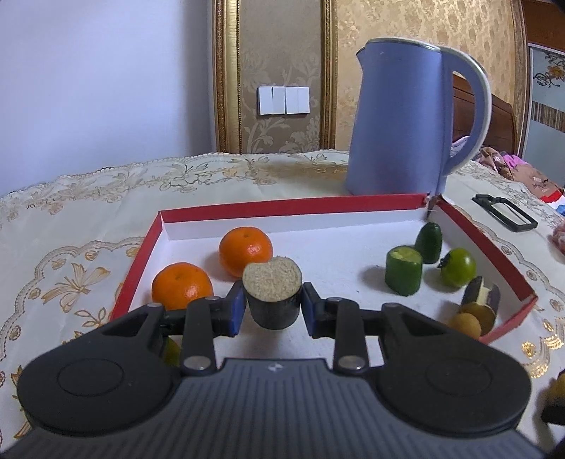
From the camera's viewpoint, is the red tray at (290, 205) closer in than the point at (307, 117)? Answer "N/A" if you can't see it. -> Yes
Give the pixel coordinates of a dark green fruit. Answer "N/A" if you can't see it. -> (428, 243)
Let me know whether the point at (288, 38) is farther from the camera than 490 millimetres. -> Yes
